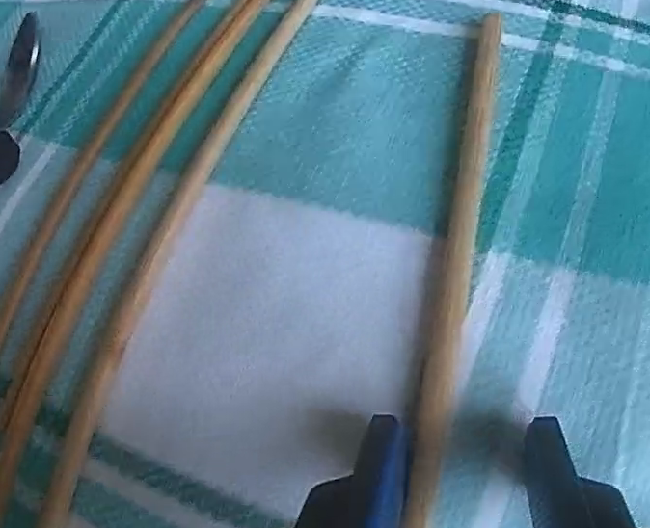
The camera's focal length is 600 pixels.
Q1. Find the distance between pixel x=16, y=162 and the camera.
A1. 19.0 cm

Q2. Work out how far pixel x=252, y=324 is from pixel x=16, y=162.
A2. 11.5 cm

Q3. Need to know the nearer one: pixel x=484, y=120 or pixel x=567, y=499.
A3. pixel x=567, y=499

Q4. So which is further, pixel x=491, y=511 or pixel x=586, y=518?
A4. pixel x=491, y=511

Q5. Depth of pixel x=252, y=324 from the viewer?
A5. 14.6 cm

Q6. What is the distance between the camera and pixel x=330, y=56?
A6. 18.1 cm

